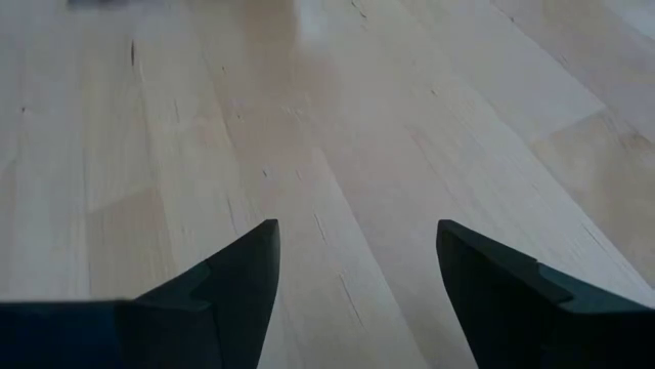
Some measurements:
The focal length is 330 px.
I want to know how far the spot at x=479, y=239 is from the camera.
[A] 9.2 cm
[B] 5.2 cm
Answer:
[A] 9.2 cm
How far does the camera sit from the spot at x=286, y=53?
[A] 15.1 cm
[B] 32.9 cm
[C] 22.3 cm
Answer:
[C] 22.3 cm
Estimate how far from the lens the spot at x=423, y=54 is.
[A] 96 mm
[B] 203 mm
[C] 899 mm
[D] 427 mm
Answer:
[B] 203 mm
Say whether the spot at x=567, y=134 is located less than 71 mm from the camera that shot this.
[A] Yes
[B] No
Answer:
[B] No
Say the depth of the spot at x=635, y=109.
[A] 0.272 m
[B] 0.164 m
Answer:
[B] 0.164 m
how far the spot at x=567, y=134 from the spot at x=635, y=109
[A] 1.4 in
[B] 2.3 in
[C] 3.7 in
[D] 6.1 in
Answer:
[A] 1.4 in
